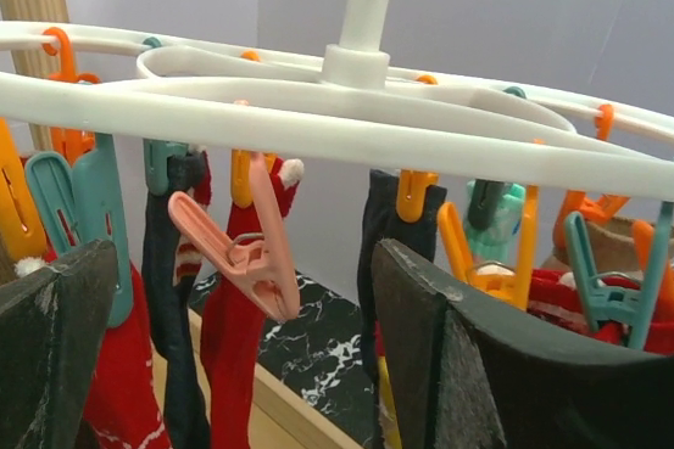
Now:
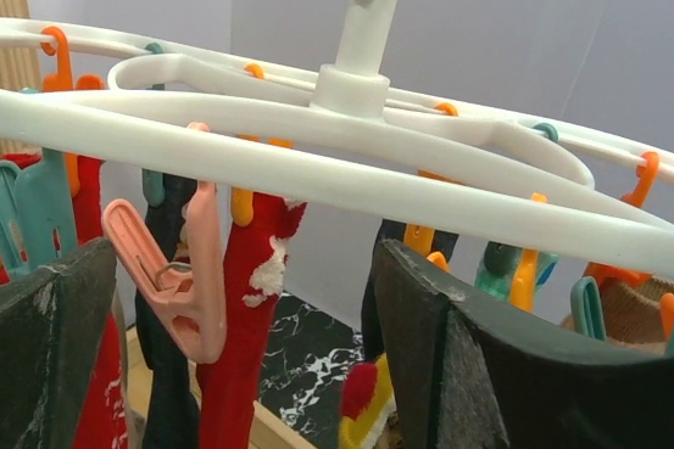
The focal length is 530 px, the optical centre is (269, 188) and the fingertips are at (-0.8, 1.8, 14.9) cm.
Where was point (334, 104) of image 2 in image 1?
[341, 79]
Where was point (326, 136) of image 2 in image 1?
[336, 107]
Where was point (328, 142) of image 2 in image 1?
[339, 112]
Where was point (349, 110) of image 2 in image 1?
[354, 83]
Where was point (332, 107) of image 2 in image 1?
[339, 82]
